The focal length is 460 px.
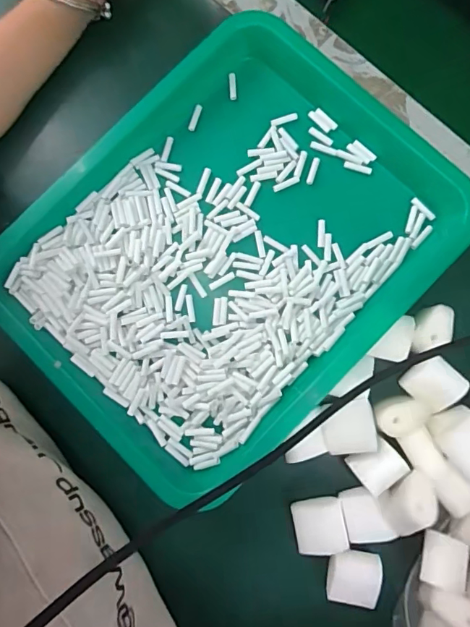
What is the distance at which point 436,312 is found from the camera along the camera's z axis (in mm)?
348

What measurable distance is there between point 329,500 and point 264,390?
3.71 inches

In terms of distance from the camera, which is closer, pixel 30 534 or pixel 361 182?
pixel 30 534

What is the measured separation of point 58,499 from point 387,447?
226 mm

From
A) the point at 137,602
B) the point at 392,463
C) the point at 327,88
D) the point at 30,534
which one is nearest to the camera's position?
the point at 30,534

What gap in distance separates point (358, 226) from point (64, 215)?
239 millimetres

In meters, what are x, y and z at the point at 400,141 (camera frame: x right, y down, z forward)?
(0.132, -0.138, 0.364)

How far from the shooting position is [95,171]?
360 mm

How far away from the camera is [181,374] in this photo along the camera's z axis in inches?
14.15

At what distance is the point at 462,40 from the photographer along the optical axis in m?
0.44

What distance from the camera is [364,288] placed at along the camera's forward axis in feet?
1.21

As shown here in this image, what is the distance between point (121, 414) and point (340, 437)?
0.17 meters

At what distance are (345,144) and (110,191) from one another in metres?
0.20

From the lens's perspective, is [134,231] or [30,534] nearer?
[30,534]

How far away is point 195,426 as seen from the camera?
360mm

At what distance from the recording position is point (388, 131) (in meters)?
0.37

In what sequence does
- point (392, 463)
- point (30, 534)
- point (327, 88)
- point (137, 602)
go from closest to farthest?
point (30, 534) < point (137, 602) < point (392, 463) < point (327, 88)

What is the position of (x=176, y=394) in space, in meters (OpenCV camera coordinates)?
(-0.046, 0.062, 0.357)

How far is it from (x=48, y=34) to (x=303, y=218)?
0.26m

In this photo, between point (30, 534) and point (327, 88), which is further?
point (327, 88)

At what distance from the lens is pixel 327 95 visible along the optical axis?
0.38 metres

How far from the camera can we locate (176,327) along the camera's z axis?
36.4cm

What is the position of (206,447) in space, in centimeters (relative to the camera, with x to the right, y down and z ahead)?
(-2.2, 10.2, 35.9)
